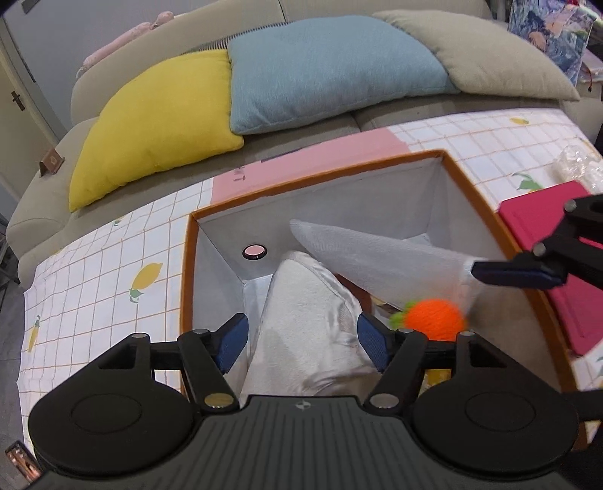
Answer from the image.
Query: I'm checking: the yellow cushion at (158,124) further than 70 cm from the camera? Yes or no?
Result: No
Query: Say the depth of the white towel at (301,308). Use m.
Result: 0.197 m
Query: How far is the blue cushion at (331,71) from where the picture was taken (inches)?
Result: 15.4 in
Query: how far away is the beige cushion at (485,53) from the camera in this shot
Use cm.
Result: 36.6 cm
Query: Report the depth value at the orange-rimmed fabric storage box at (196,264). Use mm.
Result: 195 mm
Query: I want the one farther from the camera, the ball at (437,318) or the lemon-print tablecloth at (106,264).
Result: The lemon-print tablecloth
